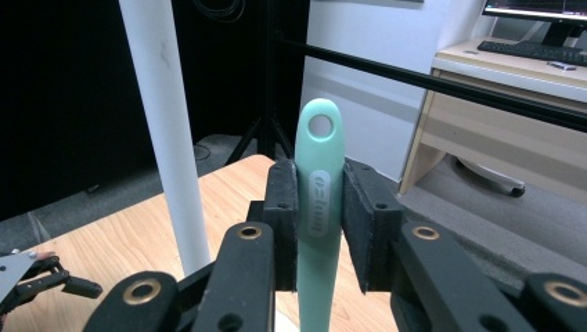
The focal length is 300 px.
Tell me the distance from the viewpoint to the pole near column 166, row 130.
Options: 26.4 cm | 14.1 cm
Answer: 14.1 cm
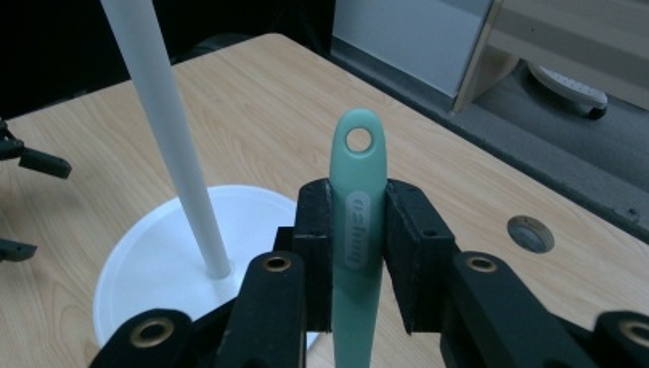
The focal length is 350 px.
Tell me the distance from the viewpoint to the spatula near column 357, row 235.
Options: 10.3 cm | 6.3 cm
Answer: 10.3 cm
